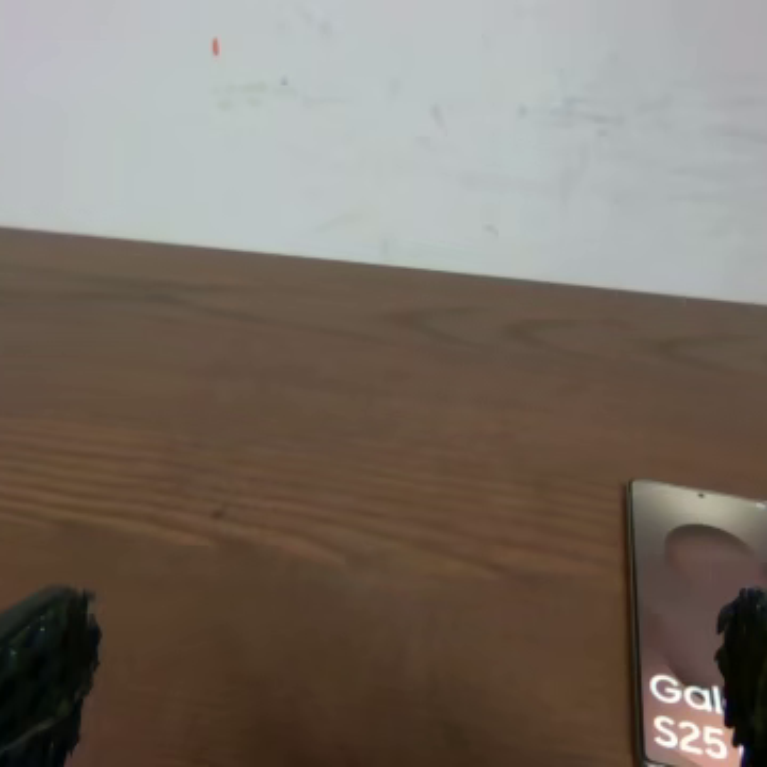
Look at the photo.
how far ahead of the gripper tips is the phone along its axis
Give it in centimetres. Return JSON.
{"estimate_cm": 21.2}
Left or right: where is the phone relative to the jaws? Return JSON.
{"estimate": "right"}
